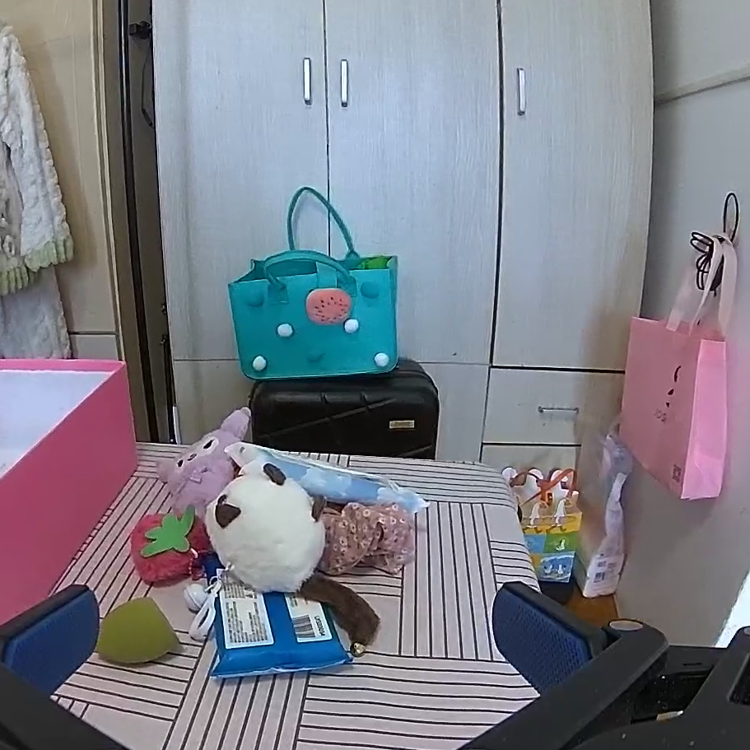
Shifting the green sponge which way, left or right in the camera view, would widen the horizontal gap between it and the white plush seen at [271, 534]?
left
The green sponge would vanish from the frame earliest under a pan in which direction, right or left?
right
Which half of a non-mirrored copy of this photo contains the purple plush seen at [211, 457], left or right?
left
